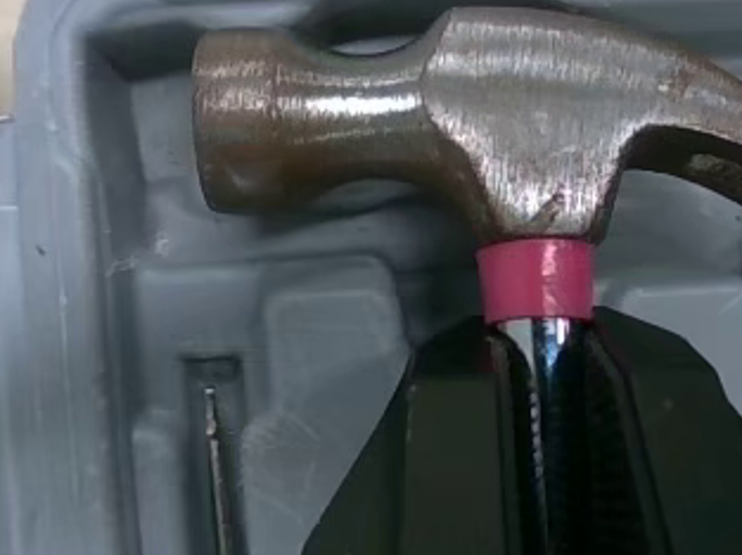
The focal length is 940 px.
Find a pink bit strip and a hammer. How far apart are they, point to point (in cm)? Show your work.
Pink bit strip: at (532, 276), depth: about 9.4 cm
Hammer: at (515, 115), depth: about 9.3 cm
Difference in the image plane: about 1.6 cm
Depth difference = 9.4 - 9.3 = 0.1 cm
Straight-line distance = sqrt(difference in the image plane^2 + depth difference^2) = sqrt(1.6^2 + 0.1^2) = 1.6 cm
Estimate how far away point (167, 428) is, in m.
0.112
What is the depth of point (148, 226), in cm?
11.3
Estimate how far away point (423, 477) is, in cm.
6.9
